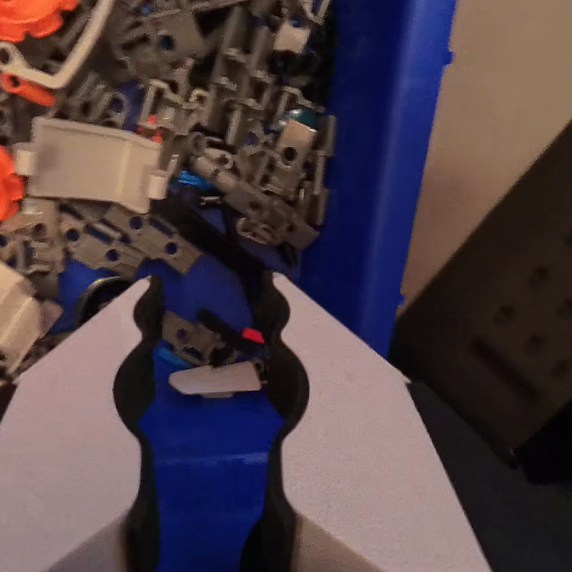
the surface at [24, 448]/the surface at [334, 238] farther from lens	the surface at [334, 238]
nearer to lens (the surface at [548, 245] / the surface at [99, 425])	the surface at [99, 425]
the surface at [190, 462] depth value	0.18 m
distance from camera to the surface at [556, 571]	0.07 m
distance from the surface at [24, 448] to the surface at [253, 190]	0.13 m
